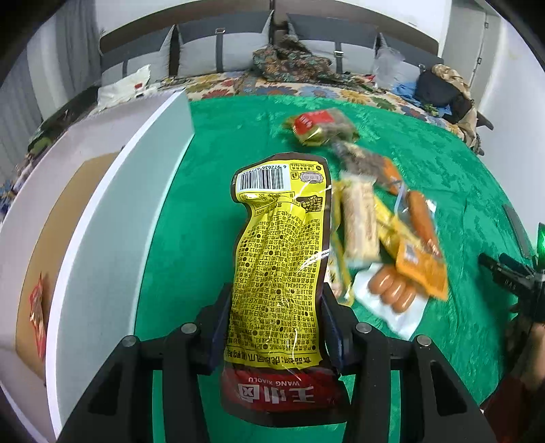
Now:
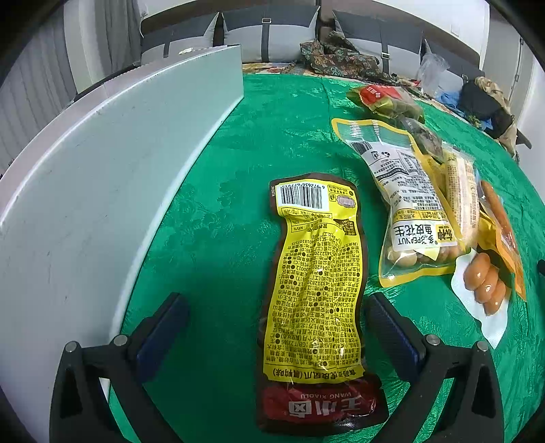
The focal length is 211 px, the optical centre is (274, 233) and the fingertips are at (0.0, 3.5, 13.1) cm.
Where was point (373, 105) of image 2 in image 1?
[303, 136]
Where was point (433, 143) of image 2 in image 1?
[357, 165]
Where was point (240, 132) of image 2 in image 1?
[191, 182]
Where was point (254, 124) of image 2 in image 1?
[202, 171]
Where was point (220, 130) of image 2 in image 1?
[175, 178]
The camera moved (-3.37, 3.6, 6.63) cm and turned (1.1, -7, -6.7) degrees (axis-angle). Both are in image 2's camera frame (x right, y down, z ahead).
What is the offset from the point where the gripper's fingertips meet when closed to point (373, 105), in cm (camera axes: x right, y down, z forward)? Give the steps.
Match in image 1: (303, 136)
Lens distortion: too large to triangulate
Depth: about 21.1 cm
Right of the camera: about 12.6 cm
Down from the camera: about -16.3 cm
Offset = (right, down, depth) - fingertips = (12.6, -16.3, 21.1) - (0.0, 3.5, 13.1) = (12.6, -19.8, 8.0) cm
Is that point where the fingertips would close? no
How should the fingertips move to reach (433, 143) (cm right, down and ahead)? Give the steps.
Match in image 1: (357, 165)
Lens distortion: too large to triangulate
Depth: about 18.2 cm
Right of the camera: about 19.1 cm
Down from the camera: about -10.9 cm
Offset = (right, down, depth) - fingertips = (19.1, -10.9, 18.2) - (0.0, 3.5, 13.1) = (19.1, -14.4, 5.1) cm
Is that point where the fingertips would close? no
